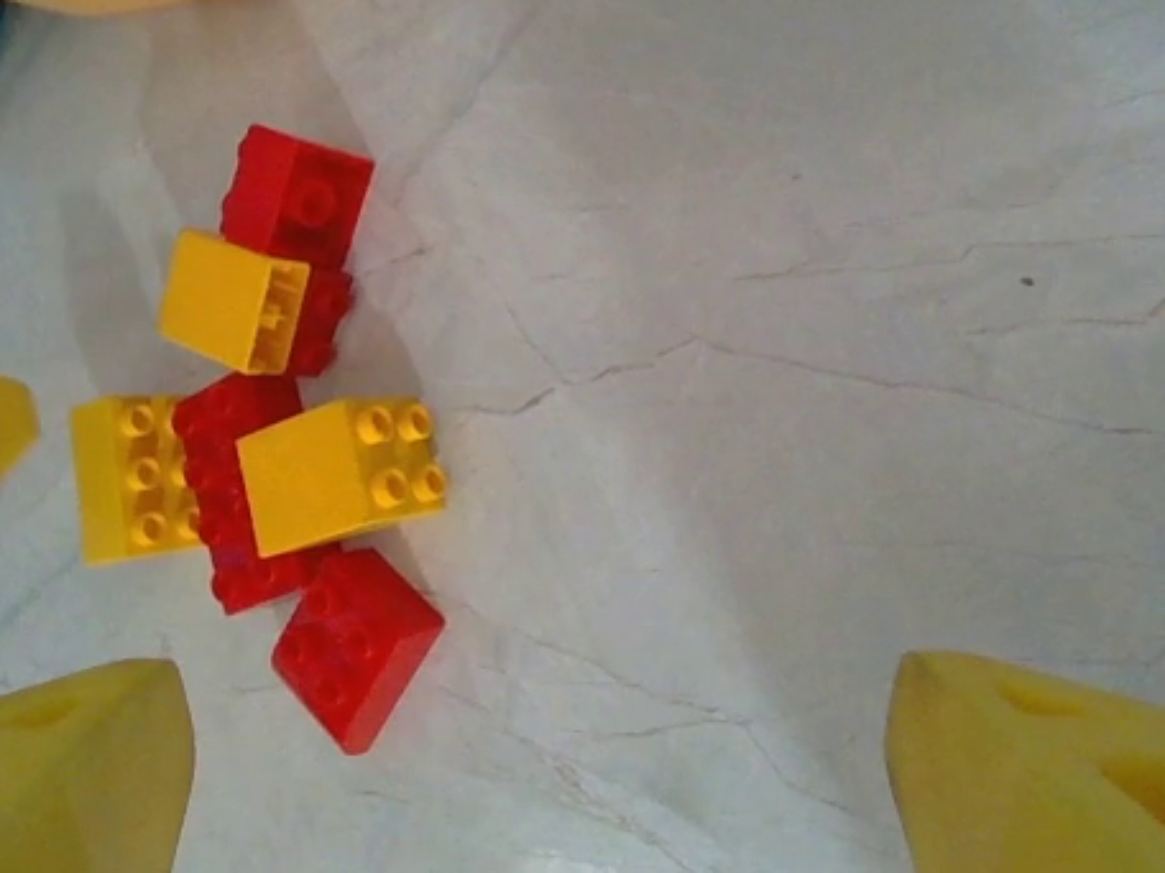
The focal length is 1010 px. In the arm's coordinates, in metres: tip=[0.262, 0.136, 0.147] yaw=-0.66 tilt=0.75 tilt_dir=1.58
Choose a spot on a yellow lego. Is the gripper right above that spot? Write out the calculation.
Yellow lego: at (346, 468)
Going straight down, the gripper lands at: (861, 553)
Gap right in the image ≈ -0.115 m
Gap up in the image ≈ 0.017 m
Image right, in the arm's axes = (cos(yaw), sin(yaw)) = (cos(-0.66), sin(-0.66)) = (0.790, -0.613)
Image up, in the arm's axes = (-sin(yaw), cos(yaw)) = (0.613, 0.790)
Move = gap right × image right + gap up × image up = -0.115 × (0.790, -0.613) + 0.017 × (0.613, 0.790) = (-0.080, 0.084) m
New position = tip + move = (0.262, 0.136) + (-0.080, 0.084) = (0.182, 0.220) m
Distance to move = √((-0.080)² + 0.084²) = 0.116 m
Lined up (within 0.02 m)? 0.116 ≥ 0.02, so no
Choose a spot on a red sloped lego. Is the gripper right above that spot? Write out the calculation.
Red sloped lego: at (353, 647)
Going straight down, the gripper lands at: (861, 553)
Gap right in the image ≈ -0.123 m
Gap up in the image ≈ -0.028 m
Image right, in the arm's axes = (cos(yaw), sin(yaw)) = (cos(-0.66), sin(-0.66)) = (0.790, -0.613)
Image up, in the arm's axes = (-sin(yaw), cos(yaw)) = (0.613, 0.790)
Move = gap right × image right + gap up × image up = -0.123 × (0.790, -0.613) + (-0.028) × (0.613, 0.790) = (-0.114, 0.053) m
New position = tip + move = (0.262, 0.136) + (-0.114, 0.053) = (0.148, 0.189) m
Distance to move = √((-0.114)² + 0.053²) = 0.126 m
Lined up (within 0.02 m)? 0.126 ≥ 0.02, so no
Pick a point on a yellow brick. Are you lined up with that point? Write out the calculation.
Yellow brick: at (233, 302)
Going straight down, the gripper lands at: (861, 553)
Gap right in the image ≈ -0.153 m
Gap up in the image ≈ 0.061 m
Image right, in the arm's axes = (cos(yaw), sin(yaw)) = (cos(-0.66), sin(-0.66)) = (0.790, -0.613)
Image up, in the arm's axes = (-sin(yaw), cos(yaw)) = (0.613, 0.790)
Move = gap right × image right + gap up × image up = -0.153 × (0.790, -0.613) + 0.061 × (0.613, 0.790) = (-0.083, 0.142) m
New position = tip + move = (0.262, 0.136) + (-0.083, 0.142) = (0.179, 0.278) m
Distance to move = √((-0.083)² + 0.142²) = 0.164 m
Lined up (within 0.02 m)? 0.164 ≥ 0.02, so no
